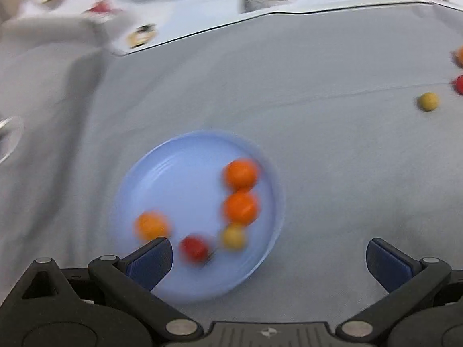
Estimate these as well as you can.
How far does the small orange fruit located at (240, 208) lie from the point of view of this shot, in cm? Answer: 29.5 centimetres
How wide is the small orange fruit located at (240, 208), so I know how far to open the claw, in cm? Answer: 3.7 centimetres
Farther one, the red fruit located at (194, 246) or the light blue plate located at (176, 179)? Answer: the light blue plate
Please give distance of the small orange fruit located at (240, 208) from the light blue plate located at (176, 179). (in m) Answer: 0.097 metres
